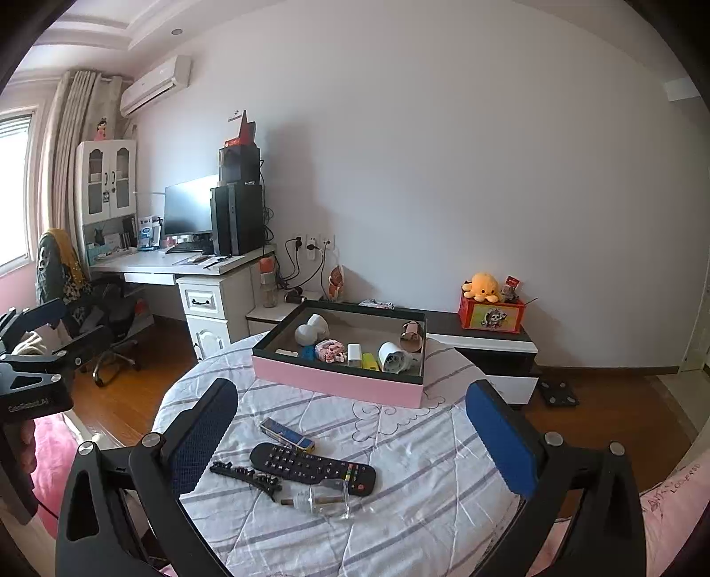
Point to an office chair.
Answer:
(89, 320)

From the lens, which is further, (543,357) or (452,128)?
(543,357)

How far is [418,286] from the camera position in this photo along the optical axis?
1.472 m

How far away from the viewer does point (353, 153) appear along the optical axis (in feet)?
4.261

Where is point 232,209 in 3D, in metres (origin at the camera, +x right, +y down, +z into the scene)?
(-0.570, -0.460, 1.196)

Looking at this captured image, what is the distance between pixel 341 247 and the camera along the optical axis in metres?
1.489

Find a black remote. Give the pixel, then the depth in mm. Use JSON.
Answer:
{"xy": [311, 468], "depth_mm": 270}

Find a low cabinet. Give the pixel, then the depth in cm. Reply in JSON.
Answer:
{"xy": [484, 342], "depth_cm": 115.4}

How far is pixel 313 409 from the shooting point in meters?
0.378

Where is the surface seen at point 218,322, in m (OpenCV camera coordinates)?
(-0.617, 0.087, 1.196)

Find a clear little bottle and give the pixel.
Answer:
(320,495)

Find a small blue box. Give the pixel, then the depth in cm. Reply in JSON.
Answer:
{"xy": [286, 433], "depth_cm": 31.8}

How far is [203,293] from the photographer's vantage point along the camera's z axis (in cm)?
114.7

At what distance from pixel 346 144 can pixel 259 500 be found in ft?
4.938

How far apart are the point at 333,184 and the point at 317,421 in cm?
130.6

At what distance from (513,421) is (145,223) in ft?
8.178

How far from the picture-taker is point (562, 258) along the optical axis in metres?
1.210

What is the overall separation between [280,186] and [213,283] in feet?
2.312

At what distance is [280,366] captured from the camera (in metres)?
0.421

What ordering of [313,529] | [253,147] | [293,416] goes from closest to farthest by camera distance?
[313,529] → [293,416] → [253,147]

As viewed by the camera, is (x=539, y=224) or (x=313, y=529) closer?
(x=313, y=529)

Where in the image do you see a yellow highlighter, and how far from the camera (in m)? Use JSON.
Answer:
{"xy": [368, 361], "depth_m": 0.467}

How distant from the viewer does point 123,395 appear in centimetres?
119.6
